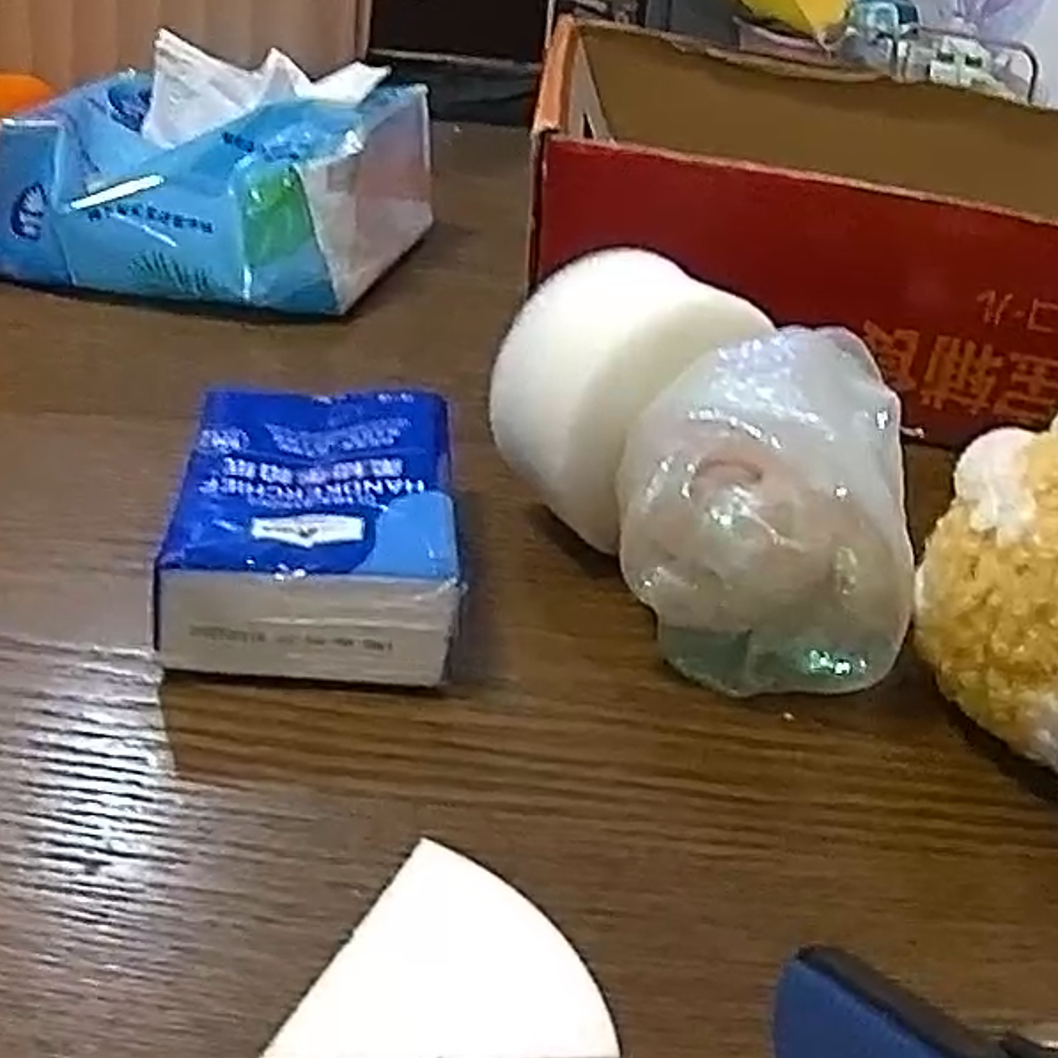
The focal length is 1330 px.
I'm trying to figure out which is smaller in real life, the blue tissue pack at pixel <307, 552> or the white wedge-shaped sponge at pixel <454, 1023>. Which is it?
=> the white wedge-shaped sponge
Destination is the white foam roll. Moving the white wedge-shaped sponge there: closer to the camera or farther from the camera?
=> farther
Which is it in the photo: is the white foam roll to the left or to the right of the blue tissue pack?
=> right
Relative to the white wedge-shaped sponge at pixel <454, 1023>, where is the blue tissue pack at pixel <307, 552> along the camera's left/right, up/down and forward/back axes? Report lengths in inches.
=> 0.8 inches left; 2.4 inches up; 2.8 inches forward
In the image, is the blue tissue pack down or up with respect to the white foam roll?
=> down
